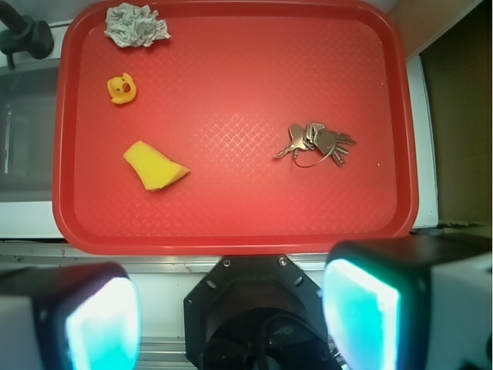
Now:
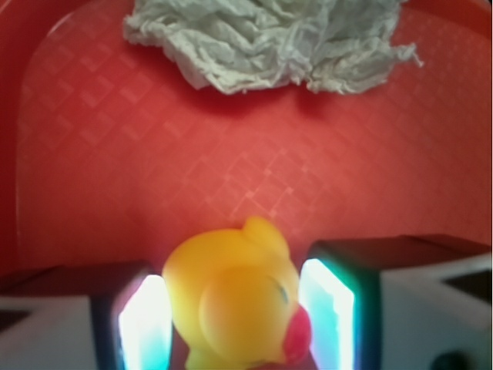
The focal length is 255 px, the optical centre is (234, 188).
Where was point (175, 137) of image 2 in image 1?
[113, 58]
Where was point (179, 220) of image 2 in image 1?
[111, 75]
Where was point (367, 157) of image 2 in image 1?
[161, 64]
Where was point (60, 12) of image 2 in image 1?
[91, 29]
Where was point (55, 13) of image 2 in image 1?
[90, 29]
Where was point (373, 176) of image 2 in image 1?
[162, 68]
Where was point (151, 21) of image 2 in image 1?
[108, 31]
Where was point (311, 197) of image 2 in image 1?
[143, 72]
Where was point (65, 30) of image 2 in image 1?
[92, 33]
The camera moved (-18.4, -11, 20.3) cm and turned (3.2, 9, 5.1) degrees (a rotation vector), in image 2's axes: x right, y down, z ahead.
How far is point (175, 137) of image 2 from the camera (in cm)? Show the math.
In image 1: (113, 58)
Lens distortion: too large to triangulate
Estimated depth ≈ 7.0 cm
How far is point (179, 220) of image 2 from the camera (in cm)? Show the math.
In image 1: (111, 75)
Lens distortion: small
Without the rotation = (111, 75) rotated by (-3.2, -9, -5.1) degrees = (51, 96)
Shift in x = 51 − 179 = -128 px
Pixels from centre = 51 − 234 = -183 px
Depth = (focal length × move right − pixels from centre × move ahead) ÷ shift = (255 × (-18.4) − (-183) × 20.3) ÷ (-128) = (-4692 − (-3714.9)) ÷ (-128) = -977.1 ÷ (-128) = 7.6 cm
